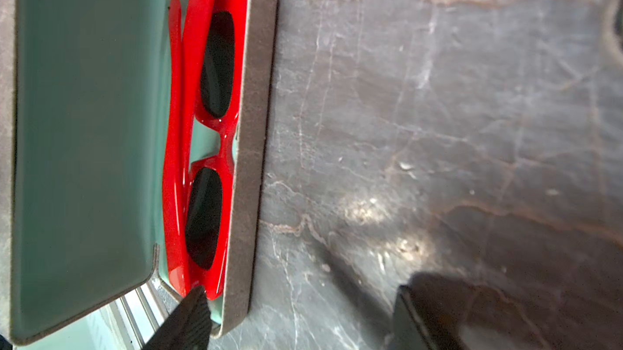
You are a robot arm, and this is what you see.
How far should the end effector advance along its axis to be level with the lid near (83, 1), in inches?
Approx. 2.9 in.
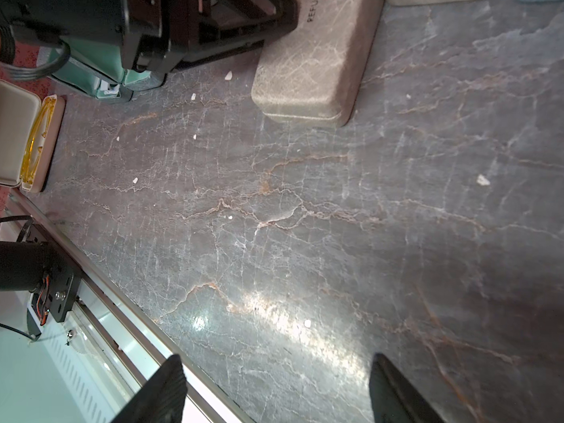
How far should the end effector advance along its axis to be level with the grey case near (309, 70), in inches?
Approx. 4.9 in.
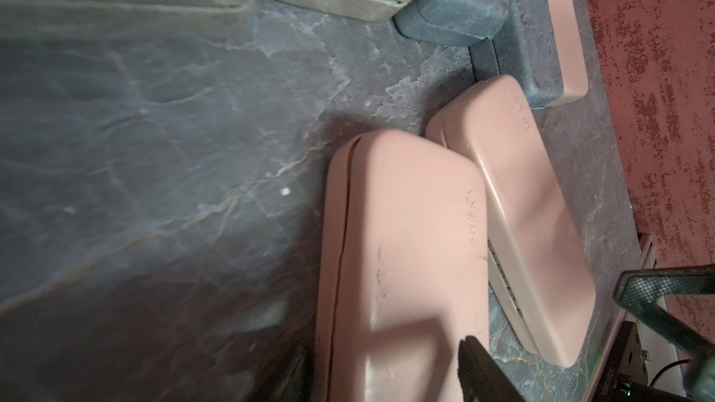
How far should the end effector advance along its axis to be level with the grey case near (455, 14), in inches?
Approx. 3.8 in.
